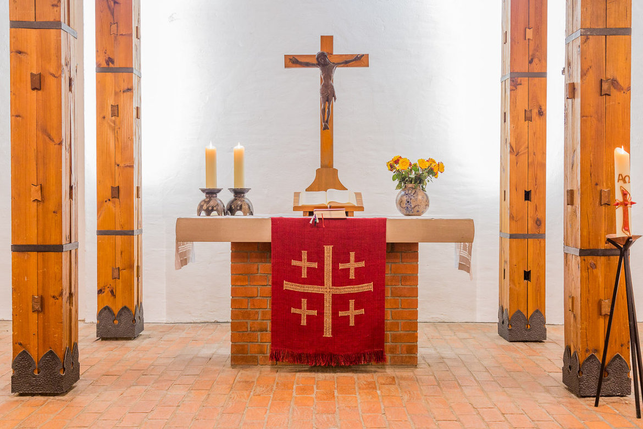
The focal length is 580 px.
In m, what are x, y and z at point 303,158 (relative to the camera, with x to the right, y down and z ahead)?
(-0.17, -0.51, 5.31)

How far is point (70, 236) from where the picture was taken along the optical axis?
3318 mm

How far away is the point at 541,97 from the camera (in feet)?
15.1

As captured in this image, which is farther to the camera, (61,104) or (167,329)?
(167,329)

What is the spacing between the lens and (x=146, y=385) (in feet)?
11.3

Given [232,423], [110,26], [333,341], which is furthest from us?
[110,26]

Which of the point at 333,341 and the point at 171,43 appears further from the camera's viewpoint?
the point at 171,43

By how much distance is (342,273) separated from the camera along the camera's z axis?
356 cm

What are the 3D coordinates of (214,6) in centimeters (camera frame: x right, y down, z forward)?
(-98, -190, 529)

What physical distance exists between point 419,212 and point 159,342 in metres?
2.26

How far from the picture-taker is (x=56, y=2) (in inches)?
125

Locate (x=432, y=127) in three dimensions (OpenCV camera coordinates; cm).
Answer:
(101, -79, 530)

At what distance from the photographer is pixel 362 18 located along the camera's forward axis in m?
5.29

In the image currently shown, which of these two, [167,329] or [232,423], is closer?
[232,423]

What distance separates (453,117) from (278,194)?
5.73 ft

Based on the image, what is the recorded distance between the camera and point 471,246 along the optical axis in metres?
3.69

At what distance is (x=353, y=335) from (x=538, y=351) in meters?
1.56

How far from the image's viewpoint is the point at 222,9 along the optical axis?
5.29 metres

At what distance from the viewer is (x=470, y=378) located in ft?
11.8

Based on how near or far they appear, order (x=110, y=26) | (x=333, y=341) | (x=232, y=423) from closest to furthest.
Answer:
(x=232, y=423) < (x=333, y=341) < (x=110, y=26)

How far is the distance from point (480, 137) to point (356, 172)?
1178 millimetres

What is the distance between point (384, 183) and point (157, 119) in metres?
2.16

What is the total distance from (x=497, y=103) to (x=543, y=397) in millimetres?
2950
